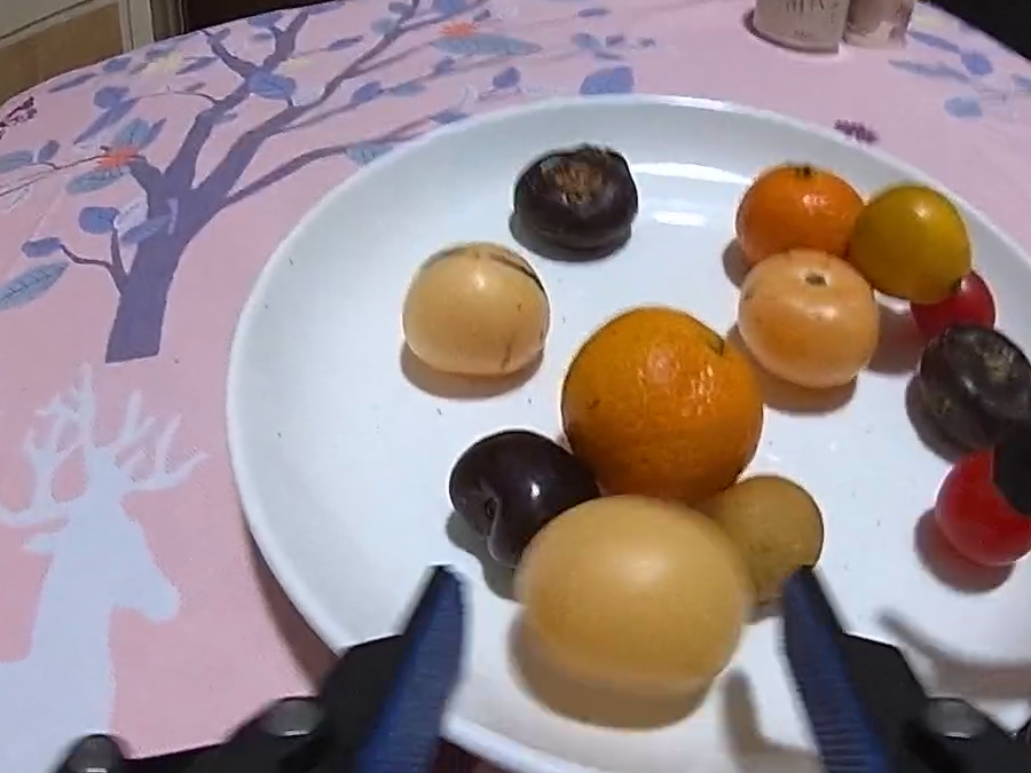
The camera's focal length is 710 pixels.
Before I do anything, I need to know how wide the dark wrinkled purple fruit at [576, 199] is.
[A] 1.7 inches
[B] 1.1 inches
A

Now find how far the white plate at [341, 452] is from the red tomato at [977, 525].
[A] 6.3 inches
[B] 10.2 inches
A

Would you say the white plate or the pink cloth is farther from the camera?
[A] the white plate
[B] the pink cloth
B

